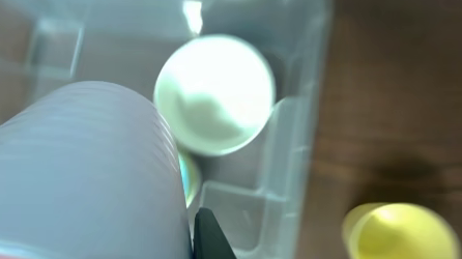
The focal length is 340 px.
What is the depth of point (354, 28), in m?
0.388
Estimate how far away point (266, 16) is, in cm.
34.2
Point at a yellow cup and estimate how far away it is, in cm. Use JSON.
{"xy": [399, 237], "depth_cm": 33.3}
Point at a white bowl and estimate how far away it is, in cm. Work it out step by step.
Pixel: (214, 90)
Edge pixels: (184, 45), (249, 142)
Span in pixels = √((249 - 184)² + (142 - 45)²) = 117 px
Physical span ≈ 11.8 cm
Distance = focal length × physical span / span in pixels = 340 × 11.8 / 117 = 34.3 cm
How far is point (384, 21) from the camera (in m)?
0.382
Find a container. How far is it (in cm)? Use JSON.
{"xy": [52, 23], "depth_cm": 47.1}
